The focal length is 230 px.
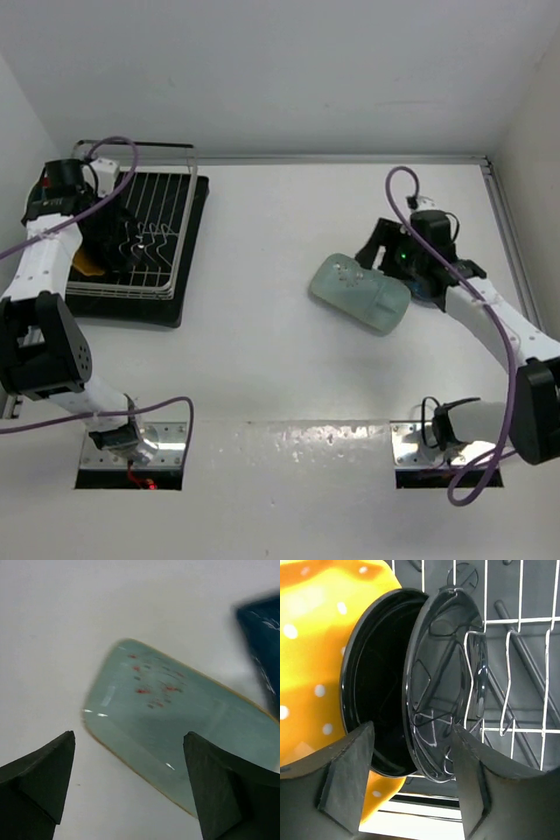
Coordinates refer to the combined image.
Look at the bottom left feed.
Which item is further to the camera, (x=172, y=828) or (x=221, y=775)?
(x=172, y=828)

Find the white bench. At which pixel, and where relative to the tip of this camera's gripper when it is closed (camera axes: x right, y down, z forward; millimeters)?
(25, 654), offset (-180, -98, 220)

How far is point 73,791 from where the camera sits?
13.30 inches

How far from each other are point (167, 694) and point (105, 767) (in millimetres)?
135

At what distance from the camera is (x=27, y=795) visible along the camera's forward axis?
79 mm

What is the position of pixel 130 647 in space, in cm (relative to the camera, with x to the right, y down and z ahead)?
(-1.2, -6.5, 28.9)

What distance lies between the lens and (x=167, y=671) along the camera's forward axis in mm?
271

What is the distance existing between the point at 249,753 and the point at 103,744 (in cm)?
18.1

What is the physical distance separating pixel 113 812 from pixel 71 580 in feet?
1.095

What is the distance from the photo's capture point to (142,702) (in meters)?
0.289

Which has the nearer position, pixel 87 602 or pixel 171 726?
pixel 171 726

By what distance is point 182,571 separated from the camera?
265 mm

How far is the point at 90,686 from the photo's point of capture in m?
0.320

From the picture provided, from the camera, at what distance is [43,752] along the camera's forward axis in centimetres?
10.3

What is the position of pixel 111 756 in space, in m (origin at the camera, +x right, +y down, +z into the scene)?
(-0.039, 0.076, 0.309)

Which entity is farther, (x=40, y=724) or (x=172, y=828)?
(x=40, y=724)

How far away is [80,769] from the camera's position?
1.086ft

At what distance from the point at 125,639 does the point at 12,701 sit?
232mm
